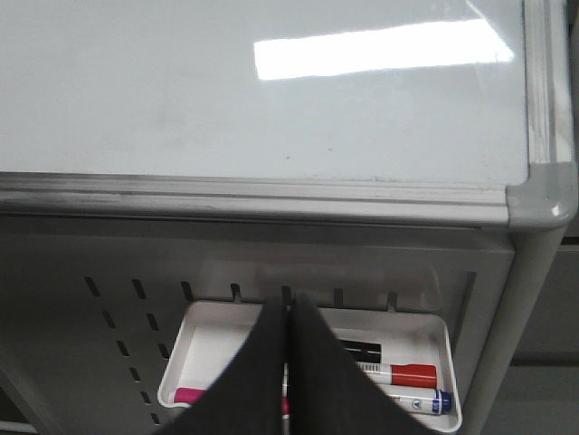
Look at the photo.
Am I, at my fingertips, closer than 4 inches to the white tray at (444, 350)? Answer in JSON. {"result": false}
